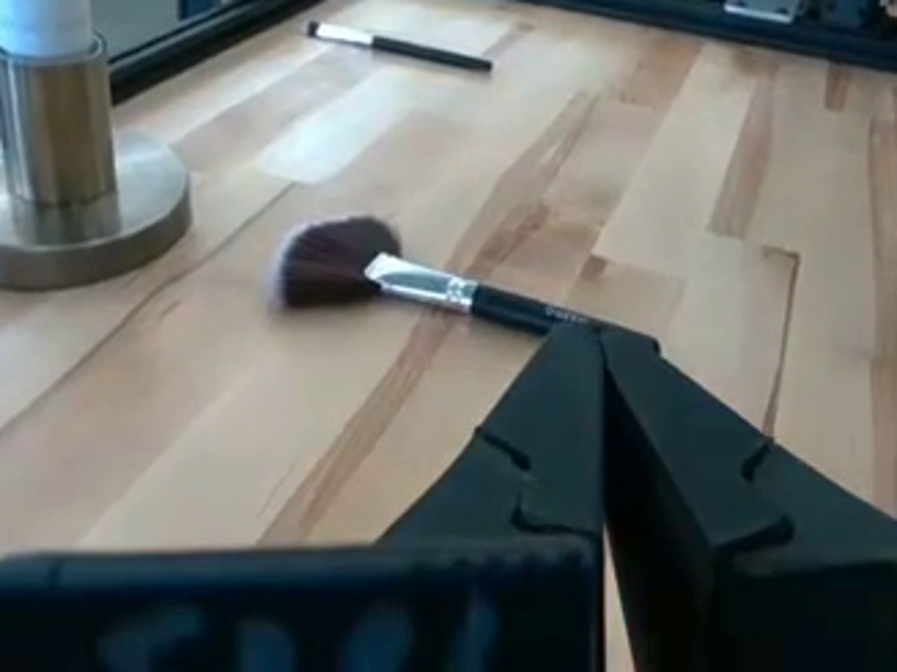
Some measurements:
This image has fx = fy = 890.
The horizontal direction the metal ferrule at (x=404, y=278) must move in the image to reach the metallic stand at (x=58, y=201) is left.
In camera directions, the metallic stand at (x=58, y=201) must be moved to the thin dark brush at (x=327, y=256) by 104 mm to the right, 21 mm down and 1 mm forward.
